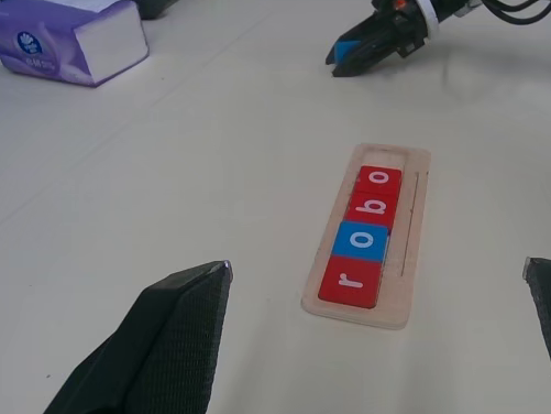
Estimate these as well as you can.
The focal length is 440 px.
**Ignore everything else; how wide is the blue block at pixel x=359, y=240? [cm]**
2.8 centimetres

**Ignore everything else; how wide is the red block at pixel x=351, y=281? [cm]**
2.8 centimetres

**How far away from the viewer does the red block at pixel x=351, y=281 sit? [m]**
0.218 metres

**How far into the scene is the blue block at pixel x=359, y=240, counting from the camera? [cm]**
23.7 centimetres

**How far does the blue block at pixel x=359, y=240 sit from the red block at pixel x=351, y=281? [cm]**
2.8 centimetres

